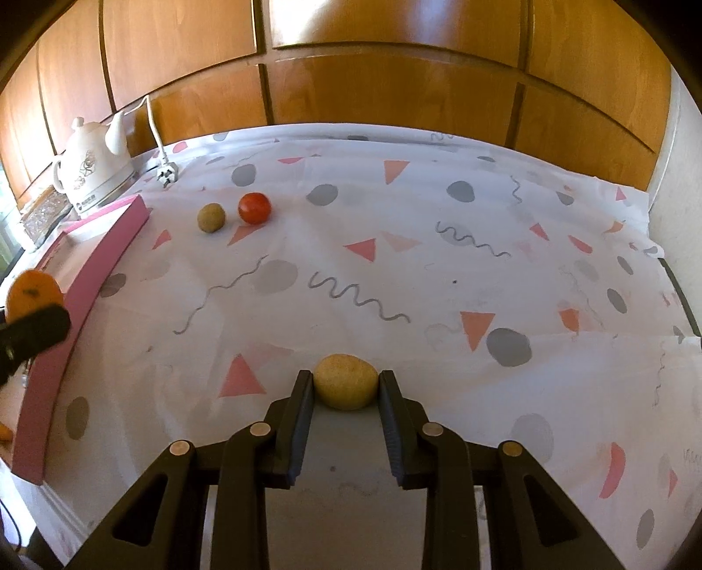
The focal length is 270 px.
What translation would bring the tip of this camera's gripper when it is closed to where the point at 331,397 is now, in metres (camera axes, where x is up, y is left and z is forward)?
(-0.002, 0.007, -0.020)

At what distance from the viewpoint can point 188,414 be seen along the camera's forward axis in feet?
0.368

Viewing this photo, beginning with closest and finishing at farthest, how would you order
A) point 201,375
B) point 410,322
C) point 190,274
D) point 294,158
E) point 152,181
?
point 201,375
point 410,322
point 190,274
point 294,158
point 152,181

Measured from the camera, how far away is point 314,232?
0.205m

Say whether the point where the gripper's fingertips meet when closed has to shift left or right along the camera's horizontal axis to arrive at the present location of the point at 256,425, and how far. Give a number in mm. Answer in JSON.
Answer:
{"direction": "left", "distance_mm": 30}

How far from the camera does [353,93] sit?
303 mm

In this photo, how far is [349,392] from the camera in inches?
4.20

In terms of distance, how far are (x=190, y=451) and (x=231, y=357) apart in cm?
7.4

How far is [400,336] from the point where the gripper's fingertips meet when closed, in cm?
3.8

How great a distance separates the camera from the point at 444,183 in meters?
0.238

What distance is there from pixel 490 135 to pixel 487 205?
197 mm

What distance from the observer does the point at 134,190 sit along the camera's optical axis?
0.312 m

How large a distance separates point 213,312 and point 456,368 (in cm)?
14.4

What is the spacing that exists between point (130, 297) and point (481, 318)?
25.0cm

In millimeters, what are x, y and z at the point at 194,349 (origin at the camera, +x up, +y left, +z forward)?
(-25, 87, 137)

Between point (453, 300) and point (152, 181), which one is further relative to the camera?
point (152, 181)

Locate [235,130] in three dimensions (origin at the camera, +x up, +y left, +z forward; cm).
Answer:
(27.7, 17.2, 33.4)

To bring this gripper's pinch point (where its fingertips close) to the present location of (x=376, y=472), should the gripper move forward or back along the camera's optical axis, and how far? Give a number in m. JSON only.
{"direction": "back", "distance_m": 0.030}

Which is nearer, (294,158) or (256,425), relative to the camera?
(256,425)

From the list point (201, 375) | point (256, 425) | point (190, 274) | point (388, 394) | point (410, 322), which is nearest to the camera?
point (256, 425)

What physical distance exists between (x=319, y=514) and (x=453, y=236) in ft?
0.678

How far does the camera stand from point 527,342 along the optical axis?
0.137m

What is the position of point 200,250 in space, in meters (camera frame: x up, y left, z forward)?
(0.045, 0.117, 0.193)

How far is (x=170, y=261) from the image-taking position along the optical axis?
0.186 meters

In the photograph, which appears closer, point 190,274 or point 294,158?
point 190,274

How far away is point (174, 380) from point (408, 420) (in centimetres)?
12.2

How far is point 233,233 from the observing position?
20.7 cm
